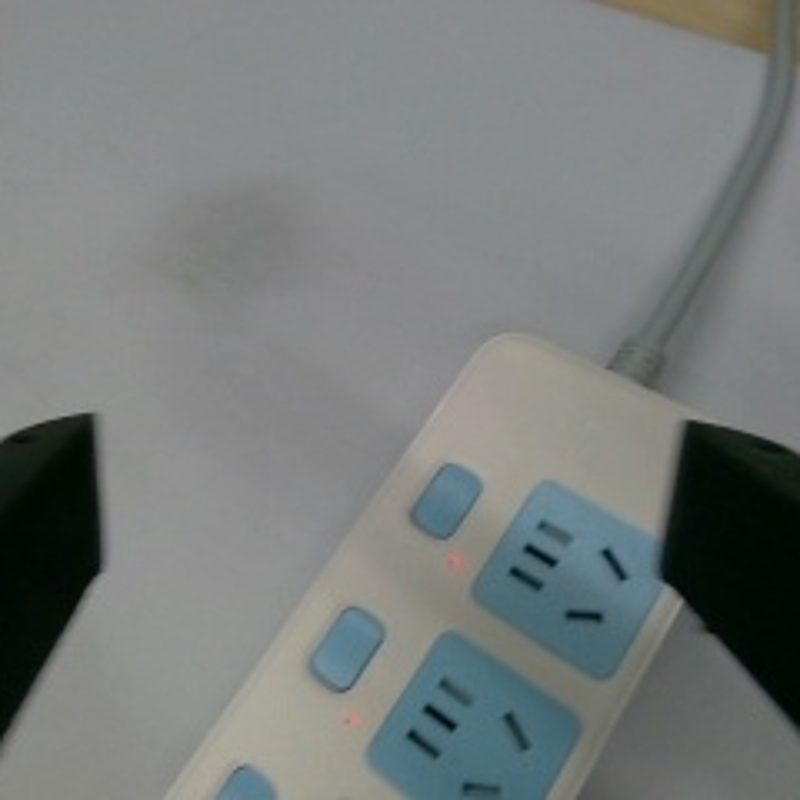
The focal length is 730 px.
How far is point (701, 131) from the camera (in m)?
0.226
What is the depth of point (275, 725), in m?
0.157
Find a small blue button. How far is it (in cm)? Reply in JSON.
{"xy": [351, 641], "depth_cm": 16.2}
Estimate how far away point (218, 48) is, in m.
0.302
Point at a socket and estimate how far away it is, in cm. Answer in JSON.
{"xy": [568, 581], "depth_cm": 16.0}
